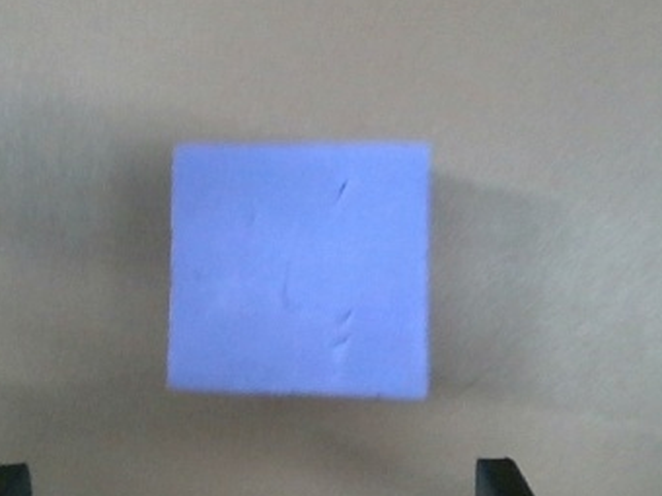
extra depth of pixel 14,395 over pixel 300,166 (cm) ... 6.5
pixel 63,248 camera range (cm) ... 24.4
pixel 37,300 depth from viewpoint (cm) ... 24.5
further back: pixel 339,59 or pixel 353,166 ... pixel 339,59
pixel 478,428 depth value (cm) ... 23.7
